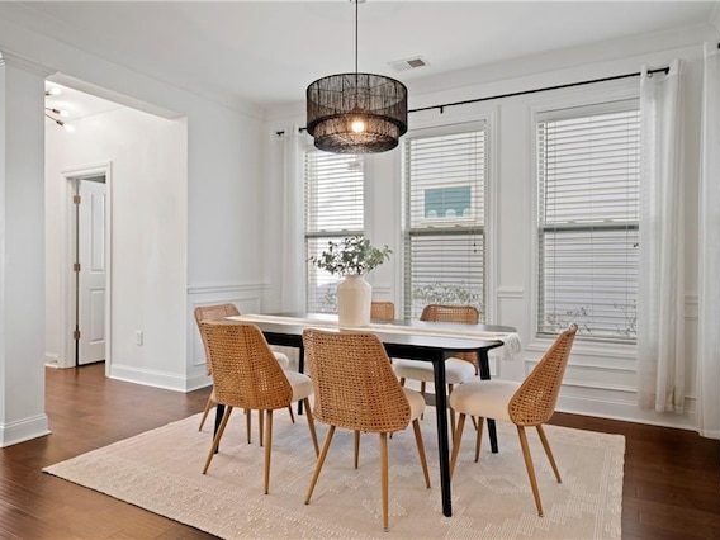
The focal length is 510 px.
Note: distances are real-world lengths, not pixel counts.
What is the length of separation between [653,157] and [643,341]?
128cm

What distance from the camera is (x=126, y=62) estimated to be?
4019 mm

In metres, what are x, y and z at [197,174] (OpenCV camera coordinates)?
(-1.50, -0.88, 4.70)

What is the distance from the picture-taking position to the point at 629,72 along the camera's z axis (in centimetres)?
373

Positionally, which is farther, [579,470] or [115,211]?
[115,211]

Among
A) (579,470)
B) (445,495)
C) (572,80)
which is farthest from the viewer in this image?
(572,80)

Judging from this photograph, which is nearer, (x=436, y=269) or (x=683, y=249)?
(x=683, y=249)

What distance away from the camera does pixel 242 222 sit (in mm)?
5222

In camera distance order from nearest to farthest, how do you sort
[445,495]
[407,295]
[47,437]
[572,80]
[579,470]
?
1. [445,495]
2. [579,470]
3. [47,437]
4. [572,80]
5. [407,295]

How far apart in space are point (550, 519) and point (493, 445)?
79cm

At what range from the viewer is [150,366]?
4832 millimetres

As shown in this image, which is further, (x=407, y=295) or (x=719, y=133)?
(x=407, y=295)

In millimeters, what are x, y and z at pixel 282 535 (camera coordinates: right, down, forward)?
(-326, 1110, 2129)

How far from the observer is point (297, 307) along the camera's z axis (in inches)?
199

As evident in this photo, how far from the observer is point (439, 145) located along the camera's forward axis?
14.9 ft

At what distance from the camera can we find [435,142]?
14.9ft

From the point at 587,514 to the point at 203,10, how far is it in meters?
3.60

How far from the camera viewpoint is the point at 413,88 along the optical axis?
4.58 meters

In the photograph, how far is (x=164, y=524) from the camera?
2242 mm

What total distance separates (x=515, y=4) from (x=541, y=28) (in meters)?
0.45

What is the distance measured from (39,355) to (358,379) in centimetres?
244

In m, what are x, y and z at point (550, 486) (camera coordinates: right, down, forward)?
(0.97, 1.10, 2.58)

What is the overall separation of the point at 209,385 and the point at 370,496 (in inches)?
108
